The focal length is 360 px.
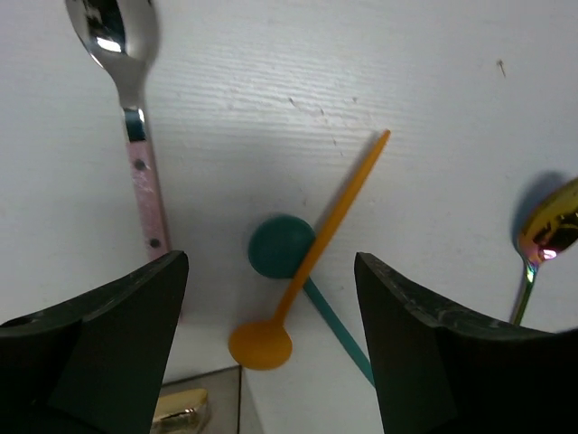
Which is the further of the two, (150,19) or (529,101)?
(529,101)

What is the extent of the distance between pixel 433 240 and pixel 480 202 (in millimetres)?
38

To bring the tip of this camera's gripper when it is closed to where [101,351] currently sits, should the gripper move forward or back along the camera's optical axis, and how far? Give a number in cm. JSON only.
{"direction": "back", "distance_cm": 6.7}

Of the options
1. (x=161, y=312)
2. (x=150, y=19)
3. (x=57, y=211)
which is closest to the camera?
(x=161, y=312)

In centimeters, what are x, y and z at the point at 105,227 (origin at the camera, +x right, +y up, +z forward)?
(-10.6, -0.4, 21.1)

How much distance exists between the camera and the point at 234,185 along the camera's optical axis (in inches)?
8.30

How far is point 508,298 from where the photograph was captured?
0.24 m

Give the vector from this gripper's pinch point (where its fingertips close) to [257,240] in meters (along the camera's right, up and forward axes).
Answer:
(-0.009, 0.005, 0.063)

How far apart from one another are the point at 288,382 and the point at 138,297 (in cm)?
17.8

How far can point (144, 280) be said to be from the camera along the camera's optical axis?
0.352 feet

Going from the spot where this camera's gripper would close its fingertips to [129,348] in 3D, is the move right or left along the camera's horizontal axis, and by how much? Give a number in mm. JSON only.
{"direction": "left", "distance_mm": 36}

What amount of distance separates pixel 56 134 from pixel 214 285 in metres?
0.12

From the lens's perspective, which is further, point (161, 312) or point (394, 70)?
point (394, 70)

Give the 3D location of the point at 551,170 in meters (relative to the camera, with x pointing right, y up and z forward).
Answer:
(0.171, 0.032, 0.223)

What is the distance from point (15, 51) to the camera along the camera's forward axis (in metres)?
0.18

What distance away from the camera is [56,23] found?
0.599 feet

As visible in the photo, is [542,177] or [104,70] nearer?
[104,70]

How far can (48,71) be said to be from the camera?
0.617 feet

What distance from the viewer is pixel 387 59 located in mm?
200

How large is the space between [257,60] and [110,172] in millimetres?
105

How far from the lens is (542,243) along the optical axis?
216 millimetres

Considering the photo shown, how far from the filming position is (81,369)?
74 mm

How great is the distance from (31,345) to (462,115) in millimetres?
229

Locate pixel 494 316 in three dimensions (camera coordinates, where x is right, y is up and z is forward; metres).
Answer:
(0.149, -0.067, 0.247)

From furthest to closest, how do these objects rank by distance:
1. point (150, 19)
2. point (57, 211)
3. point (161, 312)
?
point (57, 211), point (150, 19), point (161, 312)

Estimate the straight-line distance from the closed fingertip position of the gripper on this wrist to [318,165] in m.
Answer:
0.08
